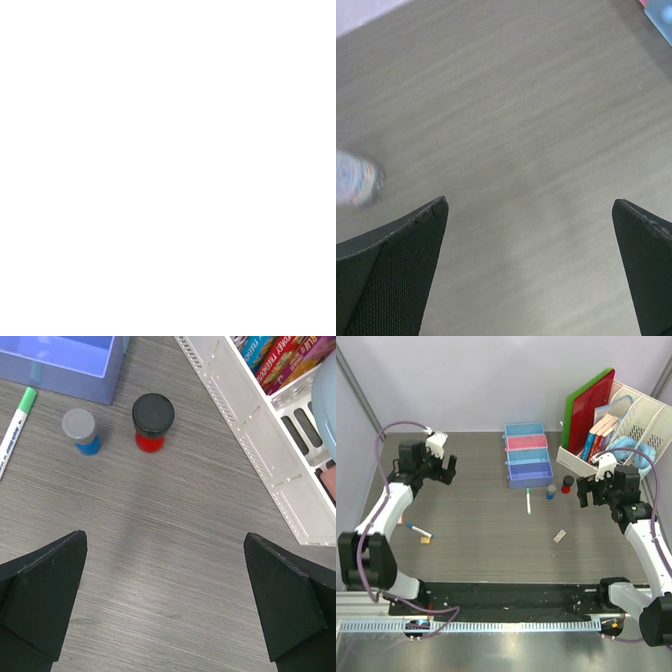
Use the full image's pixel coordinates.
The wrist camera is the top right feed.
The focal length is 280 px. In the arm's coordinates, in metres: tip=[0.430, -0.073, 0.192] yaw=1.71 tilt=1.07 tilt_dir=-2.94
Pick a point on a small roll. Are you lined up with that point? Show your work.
Small roll: pixel (346, 178)
Going straight down, the gripper lands at: (551, 213)
Gap right in the picture ~ -0.221 m
Gap up in the picture ~ 0.036 m
Picture right, in the arm's axes = (cos(yaw), sin(yaw)) = (cos(1.71), sin(1.71)) = (-0.139, 0.990)
Picture up, in the arm's axes = (-sin(yaw), cos(yaw)) = (-0.990, -0.139)
Move = gap right * picture right + gap up * picture up = -0.221 * (-0.139, 0.990) + 0.036 * (-0.990, -0.139) = (-0.005, -0.224) m
New position = tip + move = (0.430, -0.073) + (-0.005, -0.224) = (0.425, -0.297) m
Length of the move = sqrt((-0.005)**2 + (-0.224)**2) = 0.224 m
Lined up (within 0.02 m)? 0.224 >= 0.02, so no
